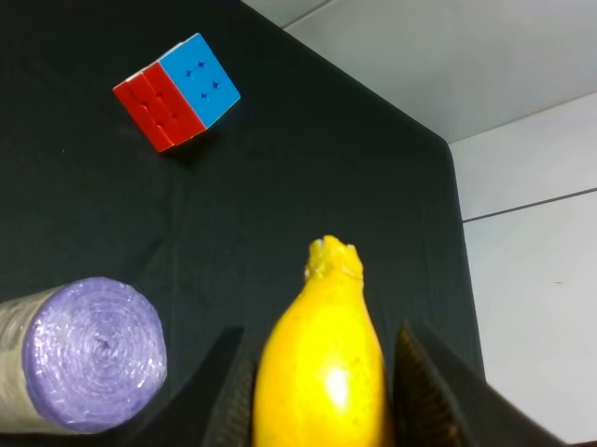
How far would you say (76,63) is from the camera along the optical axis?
15.49 inches

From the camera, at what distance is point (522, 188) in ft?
2.519

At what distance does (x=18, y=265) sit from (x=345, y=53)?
1.449 feet

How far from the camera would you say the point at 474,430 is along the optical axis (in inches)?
2.70

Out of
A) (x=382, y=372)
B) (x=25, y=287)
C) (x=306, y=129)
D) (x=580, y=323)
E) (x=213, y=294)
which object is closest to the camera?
(x=382, y=372)

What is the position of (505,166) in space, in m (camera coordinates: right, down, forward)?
(0.286, -0.075, 0.790)

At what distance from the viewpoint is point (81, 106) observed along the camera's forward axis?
0.387 meters

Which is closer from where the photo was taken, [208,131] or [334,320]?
[334,320]

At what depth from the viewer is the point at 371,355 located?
0.346ft

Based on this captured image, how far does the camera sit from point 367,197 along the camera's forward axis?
64.2 cm

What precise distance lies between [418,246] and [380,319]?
143 millimetres

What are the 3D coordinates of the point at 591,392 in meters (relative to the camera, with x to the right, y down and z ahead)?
(0.343, 0.202, 0.669)

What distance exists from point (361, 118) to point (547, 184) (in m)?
0.268

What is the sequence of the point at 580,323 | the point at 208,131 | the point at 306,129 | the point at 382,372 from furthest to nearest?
the point at 580,323 → the point at 306,129 → the point at 208,131 → the point at 382,372

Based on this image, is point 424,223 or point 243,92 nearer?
point 243,92

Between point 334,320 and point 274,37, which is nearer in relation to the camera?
point 334,320

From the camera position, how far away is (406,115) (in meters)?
0.772

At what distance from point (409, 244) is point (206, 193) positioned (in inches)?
12.48

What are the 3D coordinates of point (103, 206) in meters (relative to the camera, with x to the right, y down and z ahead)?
(-0.130, -0.009, 0.380)

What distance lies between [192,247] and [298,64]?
27.1cm

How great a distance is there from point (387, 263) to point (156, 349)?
1.367 feet

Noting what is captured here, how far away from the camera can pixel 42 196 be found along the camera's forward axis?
35.2 cm

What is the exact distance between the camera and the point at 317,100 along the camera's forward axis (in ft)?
2.024
